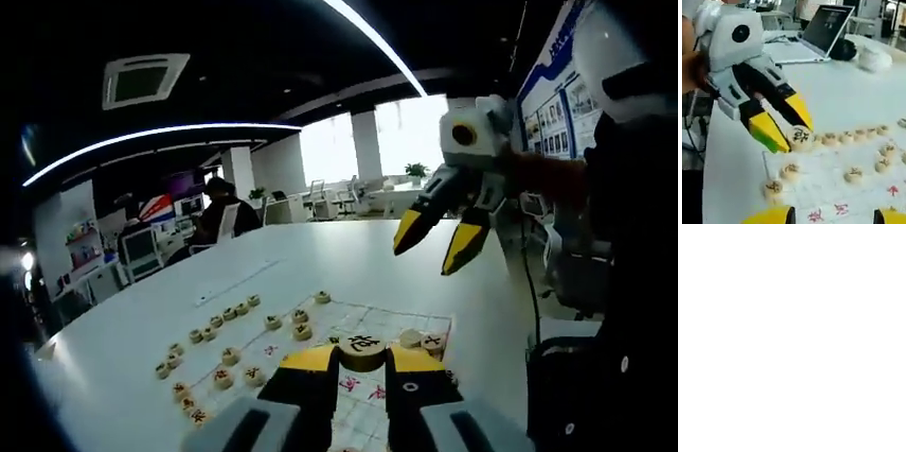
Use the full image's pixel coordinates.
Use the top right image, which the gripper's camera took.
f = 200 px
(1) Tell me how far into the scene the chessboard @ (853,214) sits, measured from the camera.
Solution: Approximately 23.1 centimeters.
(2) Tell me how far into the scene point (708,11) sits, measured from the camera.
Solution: Approximately 19.9 centimeters.
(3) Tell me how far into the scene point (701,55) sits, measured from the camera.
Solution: Approximately 24.7 centimeters.
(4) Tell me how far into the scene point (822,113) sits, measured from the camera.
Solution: Approximately 45.1 centimeters.
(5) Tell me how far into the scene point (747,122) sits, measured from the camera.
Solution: Approximately 20.6 centimeters.
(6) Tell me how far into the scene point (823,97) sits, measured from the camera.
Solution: Approximately 52.3 centimeters.
